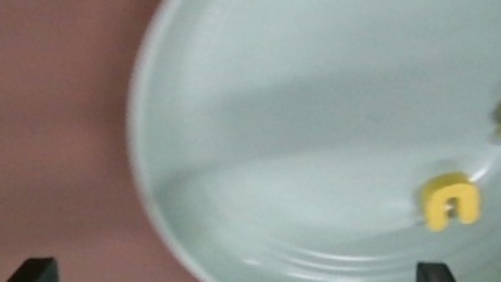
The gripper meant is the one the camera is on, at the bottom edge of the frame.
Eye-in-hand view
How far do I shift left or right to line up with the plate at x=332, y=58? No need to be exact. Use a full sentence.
To be in line with the plate, the fingertips should slide 3 cm to the right.
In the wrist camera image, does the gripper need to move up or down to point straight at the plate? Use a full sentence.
To aim directly at the plate, the end effector must shift, in its own camera frame, up.
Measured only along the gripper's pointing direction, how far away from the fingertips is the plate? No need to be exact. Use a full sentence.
The forward distance from the fingertips along the tool axis to the plate is 7 cm.
